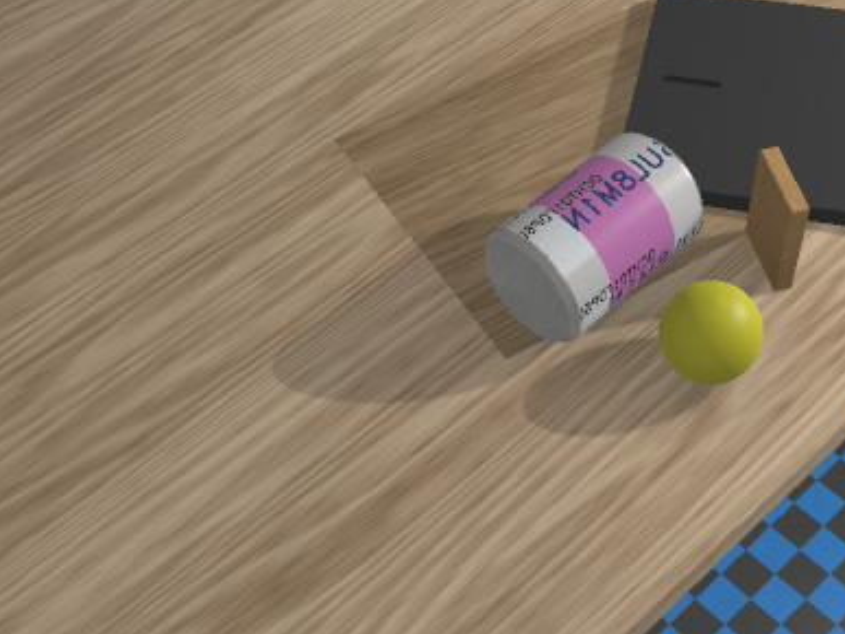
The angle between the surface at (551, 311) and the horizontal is 90 degrees.
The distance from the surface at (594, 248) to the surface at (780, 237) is 111mm.
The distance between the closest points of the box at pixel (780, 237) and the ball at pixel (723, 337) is 38mm.
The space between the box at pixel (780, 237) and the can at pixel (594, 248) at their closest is 34mm.
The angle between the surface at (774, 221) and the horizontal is 90 degrees.
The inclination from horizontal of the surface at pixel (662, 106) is 0 degrees.
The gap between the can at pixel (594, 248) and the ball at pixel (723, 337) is 22mm.
